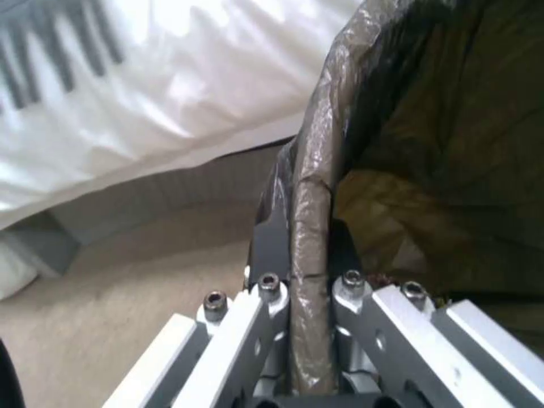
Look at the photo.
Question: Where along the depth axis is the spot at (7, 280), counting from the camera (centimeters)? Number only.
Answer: 72.5

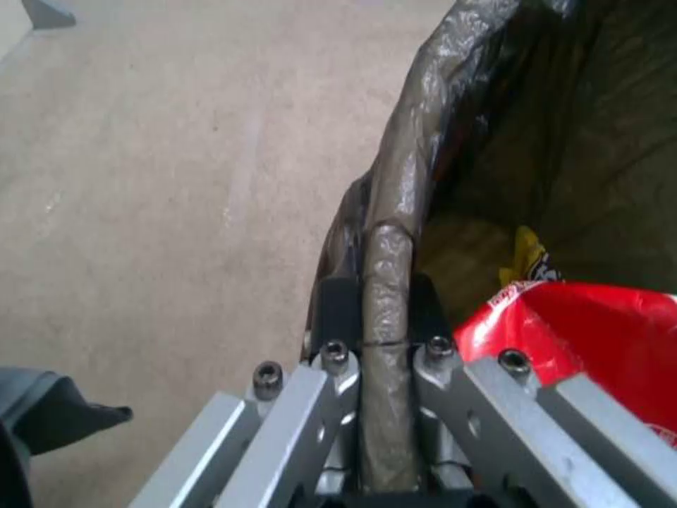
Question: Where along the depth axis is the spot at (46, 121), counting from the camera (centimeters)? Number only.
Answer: 95.1

